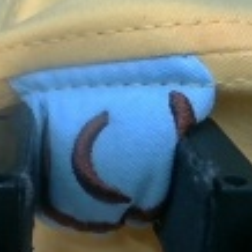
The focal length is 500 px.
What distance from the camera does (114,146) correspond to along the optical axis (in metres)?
0.090

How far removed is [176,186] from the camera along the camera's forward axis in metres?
0.090

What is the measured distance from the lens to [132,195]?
9.3 centimetres

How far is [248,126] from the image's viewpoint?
105 millimetres

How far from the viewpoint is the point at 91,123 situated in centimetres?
9.1

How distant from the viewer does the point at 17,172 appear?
73 millimetres

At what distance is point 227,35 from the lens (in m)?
0.095

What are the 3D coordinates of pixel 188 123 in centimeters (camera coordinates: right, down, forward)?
(1.1, 0.0, 9.2)

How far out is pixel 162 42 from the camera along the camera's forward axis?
9.3cm

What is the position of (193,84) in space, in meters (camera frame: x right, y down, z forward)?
(0.012, -0.008, 0.094)

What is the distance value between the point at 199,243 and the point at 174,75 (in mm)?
30

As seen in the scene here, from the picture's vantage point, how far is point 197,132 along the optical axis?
0.093 m

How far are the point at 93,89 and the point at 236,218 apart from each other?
0.112ft

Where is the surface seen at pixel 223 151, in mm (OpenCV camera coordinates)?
(16, 4, 86)
